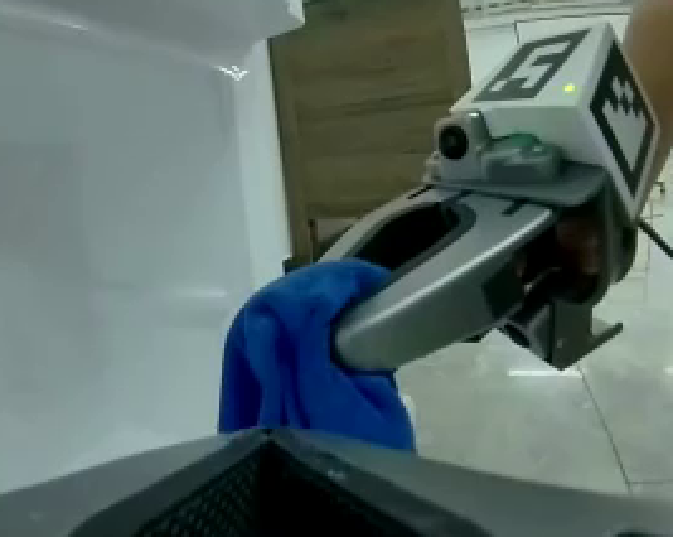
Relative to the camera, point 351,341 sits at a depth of 5.3 in.
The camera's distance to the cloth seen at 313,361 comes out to 5.1 in.
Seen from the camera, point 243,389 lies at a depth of 5.3 in.
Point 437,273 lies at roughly 5.6 in from the camera.
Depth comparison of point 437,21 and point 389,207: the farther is point 437,21.
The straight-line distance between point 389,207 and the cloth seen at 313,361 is 4.4 in.
